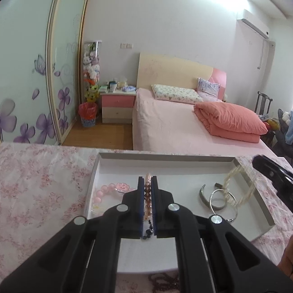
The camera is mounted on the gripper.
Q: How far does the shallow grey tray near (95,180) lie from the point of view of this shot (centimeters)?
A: Its depth is about 22.3 cm.
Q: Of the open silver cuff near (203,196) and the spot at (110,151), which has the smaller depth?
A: Pretty sure it's the open silver cuff near (203,196).
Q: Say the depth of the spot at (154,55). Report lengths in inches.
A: Depth: 65.0 in.
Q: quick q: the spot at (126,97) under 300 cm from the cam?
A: Yes
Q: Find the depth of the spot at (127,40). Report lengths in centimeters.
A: Roughly 152.4 cm.
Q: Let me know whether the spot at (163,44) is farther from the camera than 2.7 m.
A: No
